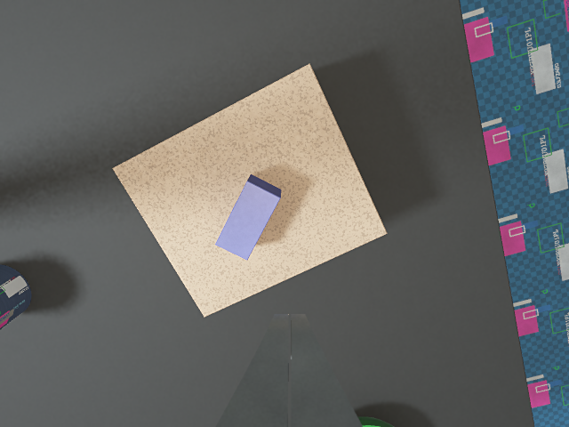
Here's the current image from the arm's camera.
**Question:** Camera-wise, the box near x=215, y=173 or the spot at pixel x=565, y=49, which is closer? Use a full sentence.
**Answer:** Looking at the box near x=215, y=173 and the spot at pixel x=565, y=49, what sits nearer the lens is the box near x=215, y=173.

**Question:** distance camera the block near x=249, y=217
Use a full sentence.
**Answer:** In this image, the depth of the block near x=249, y=217 is roughly 35 centimetres.

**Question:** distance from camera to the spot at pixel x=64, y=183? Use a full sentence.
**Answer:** From the viewpoint of this photo, the spot at pixel x=64, y=183 is 48 centimetres away.

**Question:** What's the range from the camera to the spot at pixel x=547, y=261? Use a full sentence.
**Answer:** Along the camera's viewing axis, the spot at pixel x=547, y=261 is 133 centimetres out.

